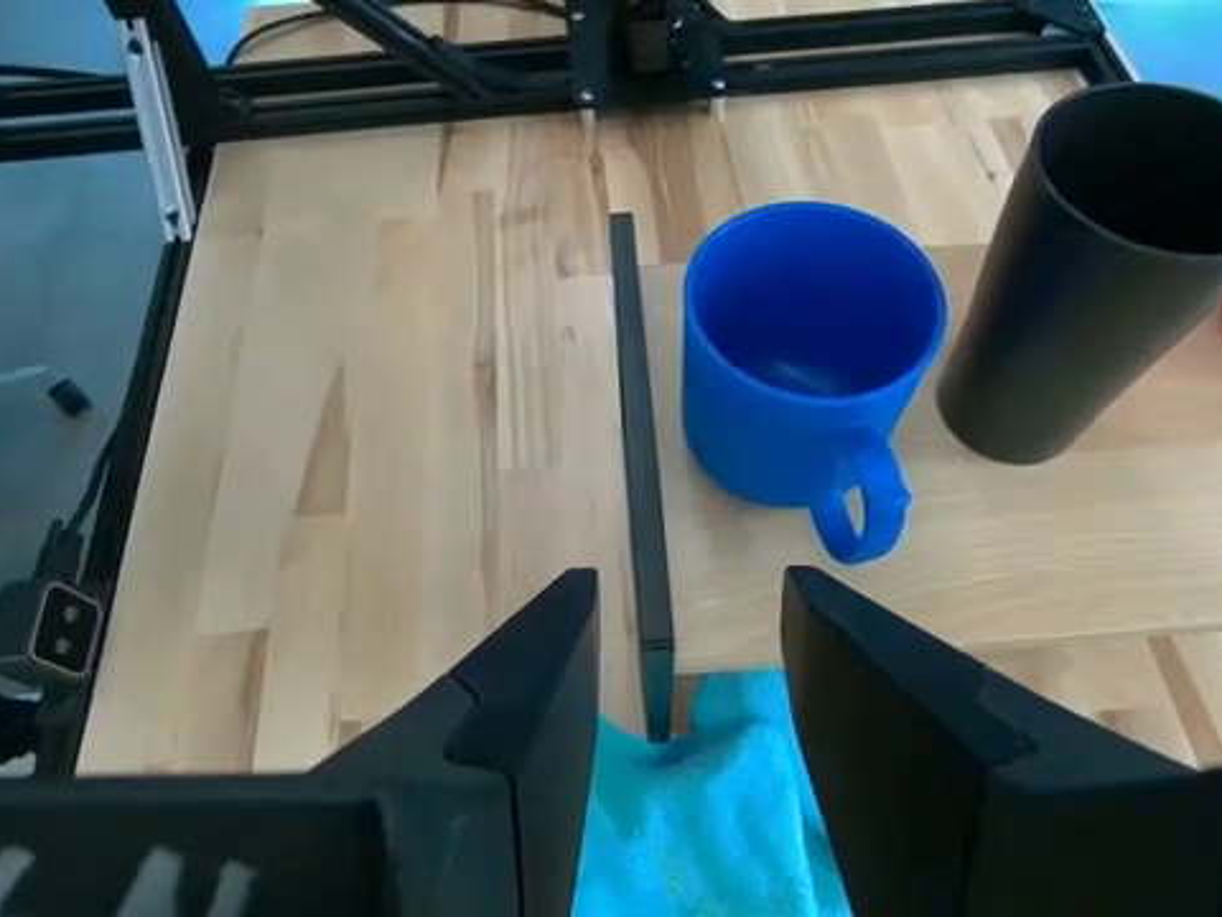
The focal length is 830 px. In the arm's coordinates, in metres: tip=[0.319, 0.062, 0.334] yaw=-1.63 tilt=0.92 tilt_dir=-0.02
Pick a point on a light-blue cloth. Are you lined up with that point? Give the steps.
Light-blue cloth: pixel (703, 831)
Where the gripper would land if lowered straight down: (681, 869)
Offset right in the picture: about 0.010 m
Offset up in the picture: about 0.016 m
Picture right, in the arm's axes = (cos(yaw), sin(yaw)) = (cos(-1.63), sin(-1.63)) = (-0.059, -0.998)
Picture up, in the arm's axes = (-sin(yaw), cos(yaw)) = (0.998, -0.059)
Move = offset right * picture right + offset up * picture up = 0.010 * (-0.059, -0.998) + 0.016 * (0.998, -0.059) = (0.015, -0.011) m
New position = tip + move = (0.319, 0.062) + (0.015, -0.011) = (0.334, 0.051) m
Length of the move = sqrt(0.015^2 + (-0.011)^2) = 0.019 m
Lined up (within 0.02 m)? 0.019 < 0.02, so yes
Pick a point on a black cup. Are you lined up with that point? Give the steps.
Black cup: pixel (1157, 194)
Where the gripper would land if lowered straight down: (681, 869)
Offset right in the picture: about 0.165 m
Offset up in the picture: about 0.182 m
Picture right, in the arm's axes = (cos(yaw), sin(yaw)) = (cos(-1.63), sin(-1.63)) = (-0.059, -0.998)
Picture up, in the arm's axes = (-sin(yaw), cos(yaw)) = (0.998, -0.059)
Move = offset right * picture right + offset up * picture up = 0.165 * (-0.059, -0.998) + 0.182 * (0.998, -0.059) = (0.172, -0.175) m
New position = tip + move = (0.319, 0.062) + (0.172, -0.175) = (0.491, -0.113) m
Length of the move = sqrt(0.172^2 + (-0.175)^2) = 0.245 m
Lined up (within 0.02 m)? 0.245 >= 0.02, so no
